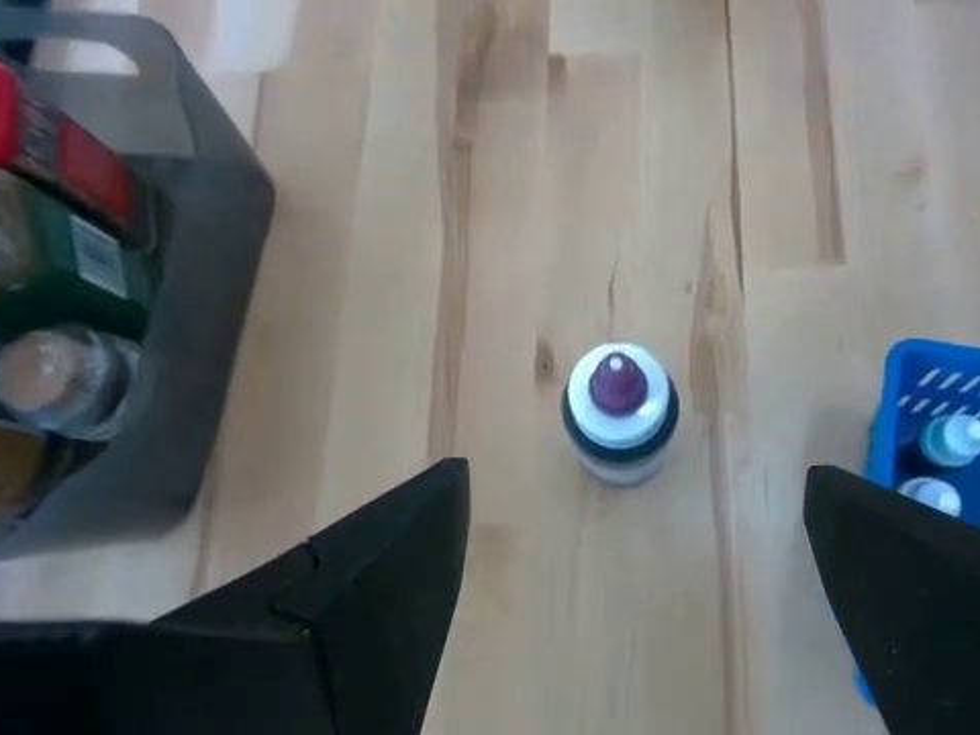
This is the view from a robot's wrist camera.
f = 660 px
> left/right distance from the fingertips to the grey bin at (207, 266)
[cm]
Close to 16.1 centimetres to the left.
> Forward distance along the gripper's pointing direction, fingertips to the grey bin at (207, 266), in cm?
Approximately 16.7 centimetres.
